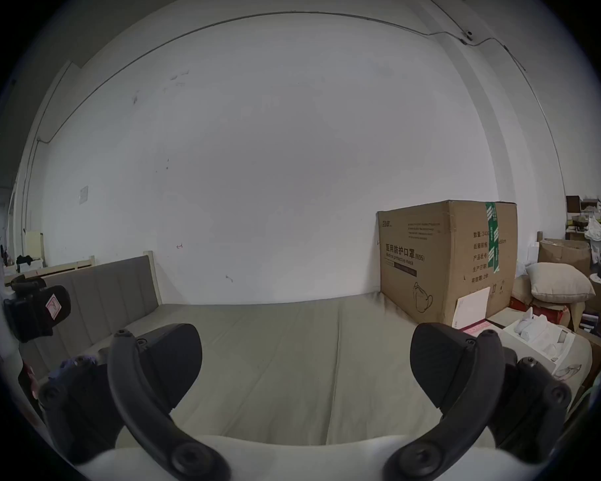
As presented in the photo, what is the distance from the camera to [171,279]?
3.549 ft

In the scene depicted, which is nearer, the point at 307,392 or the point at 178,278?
the point at 307,392

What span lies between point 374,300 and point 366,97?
132.6 centimetres

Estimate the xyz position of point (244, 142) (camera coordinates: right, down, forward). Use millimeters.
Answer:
(-351, -604, 1031)

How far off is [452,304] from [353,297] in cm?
61.7

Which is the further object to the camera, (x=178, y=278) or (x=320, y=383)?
(x=178, y=278)

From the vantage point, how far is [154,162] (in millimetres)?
1020

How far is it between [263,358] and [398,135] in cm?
144.1

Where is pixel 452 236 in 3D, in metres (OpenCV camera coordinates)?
(0.491, -0.013, 0.476)

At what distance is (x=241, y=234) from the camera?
1074 mm

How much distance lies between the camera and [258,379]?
1.475 ft

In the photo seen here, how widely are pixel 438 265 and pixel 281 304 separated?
852 mm

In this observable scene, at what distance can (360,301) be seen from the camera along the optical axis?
98.9cm

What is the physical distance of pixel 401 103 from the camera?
1.00 m

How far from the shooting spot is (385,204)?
107.0 centimetres

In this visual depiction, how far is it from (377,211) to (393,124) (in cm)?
63.7

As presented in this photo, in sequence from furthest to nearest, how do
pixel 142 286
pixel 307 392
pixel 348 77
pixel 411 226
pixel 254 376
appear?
pixel 348 77 → pixel 142 286 → pixel 411 226 → pixel 254 376 → pixel 307 392

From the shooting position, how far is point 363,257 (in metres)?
1.10

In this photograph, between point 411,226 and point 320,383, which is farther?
point 411,226

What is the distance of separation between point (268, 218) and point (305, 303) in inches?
21.23

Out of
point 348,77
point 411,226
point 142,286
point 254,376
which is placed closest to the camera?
point 254,376

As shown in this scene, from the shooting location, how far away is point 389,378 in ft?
1.29

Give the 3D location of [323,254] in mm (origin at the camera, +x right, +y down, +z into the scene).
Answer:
(137, 80, 1090)
